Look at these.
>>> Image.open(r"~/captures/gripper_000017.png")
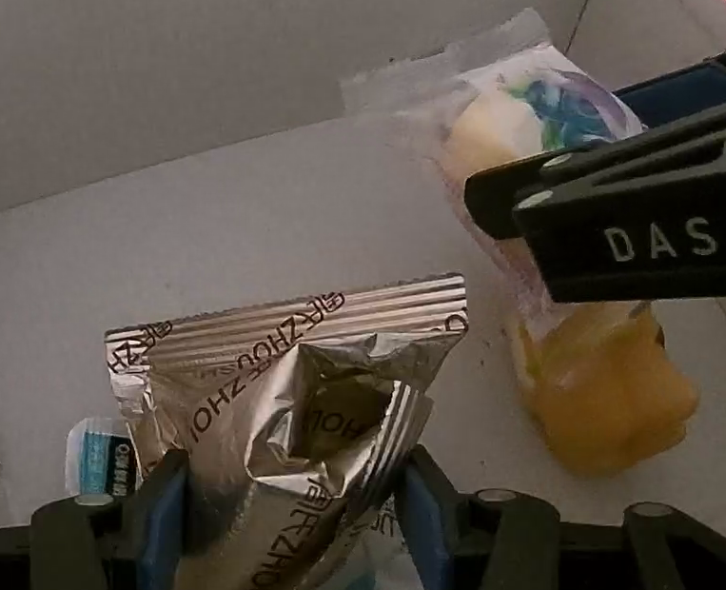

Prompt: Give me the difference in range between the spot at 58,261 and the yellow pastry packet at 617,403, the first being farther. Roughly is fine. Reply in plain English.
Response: The spot at 58,261 sits 0.05 m further back.

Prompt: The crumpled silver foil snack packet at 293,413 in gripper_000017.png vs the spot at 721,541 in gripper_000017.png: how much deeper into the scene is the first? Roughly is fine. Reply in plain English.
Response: The crumpled silver foil snack packet at 293,413 in gripper_000017.png is 0.05 m farther back.

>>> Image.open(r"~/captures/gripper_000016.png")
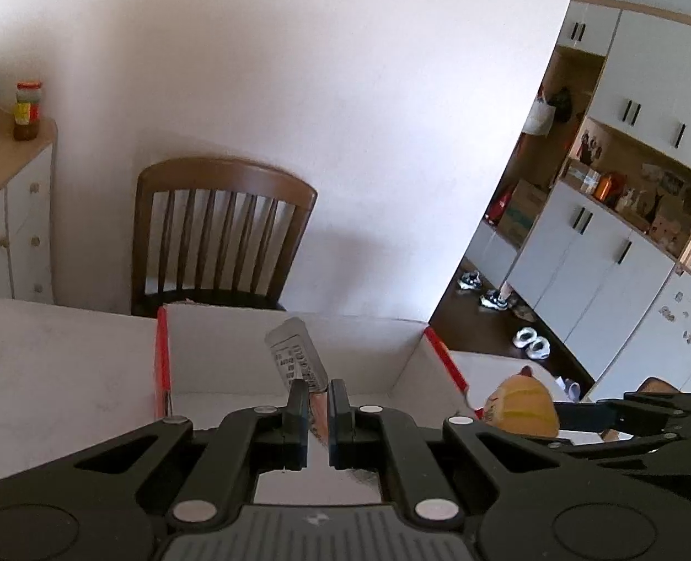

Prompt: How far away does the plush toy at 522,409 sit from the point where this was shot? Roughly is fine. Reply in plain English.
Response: Around 0.22 m.

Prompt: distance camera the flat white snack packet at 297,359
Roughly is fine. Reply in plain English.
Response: About 0.14 m.

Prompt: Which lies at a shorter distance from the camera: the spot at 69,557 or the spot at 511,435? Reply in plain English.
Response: It looks like the spot at 69,557 is nearer.

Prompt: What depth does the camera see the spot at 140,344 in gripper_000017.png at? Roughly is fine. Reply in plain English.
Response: 0.15 m, roughly.

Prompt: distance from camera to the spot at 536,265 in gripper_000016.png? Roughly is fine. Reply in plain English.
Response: About 2.57 m.

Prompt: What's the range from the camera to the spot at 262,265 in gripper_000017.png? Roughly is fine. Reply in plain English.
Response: Estimated at 0.25 m.

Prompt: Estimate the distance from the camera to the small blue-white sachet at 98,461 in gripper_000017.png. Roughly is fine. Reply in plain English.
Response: Approximately 0.19 m.

